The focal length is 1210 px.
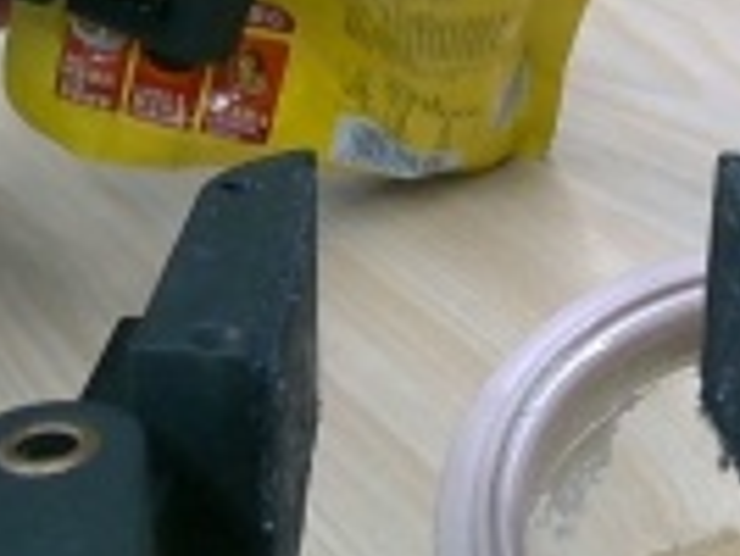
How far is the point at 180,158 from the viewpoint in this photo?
0.31 meters

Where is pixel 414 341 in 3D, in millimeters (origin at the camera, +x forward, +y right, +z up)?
(284, 11, -14)

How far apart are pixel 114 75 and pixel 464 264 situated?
0.10 metres

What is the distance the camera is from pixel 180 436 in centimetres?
7.5

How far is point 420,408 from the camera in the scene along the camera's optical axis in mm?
269

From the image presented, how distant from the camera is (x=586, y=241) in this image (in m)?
0.30

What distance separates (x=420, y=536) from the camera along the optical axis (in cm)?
24.6

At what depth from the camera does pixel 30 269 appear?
0.34 m

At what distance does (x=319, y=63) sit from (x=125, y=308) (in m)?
0.08

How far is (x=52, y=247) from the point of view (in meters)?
0.34

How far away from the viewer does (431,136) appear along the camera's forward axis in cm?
30.0

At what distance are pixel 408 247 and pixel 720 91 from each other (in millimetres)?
98

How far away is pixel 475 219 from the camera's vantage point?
31.0cm

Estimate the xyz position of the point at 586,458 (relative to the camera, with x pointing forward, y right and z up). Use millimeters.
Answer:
(172, 31, -25)

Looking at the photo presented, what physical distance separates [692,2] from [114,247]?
7.32 inches

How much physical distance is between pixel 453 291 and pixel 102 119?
10.1cm

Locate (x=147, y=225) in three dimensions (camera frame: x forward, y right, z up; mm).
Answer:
(340, -62, 15)
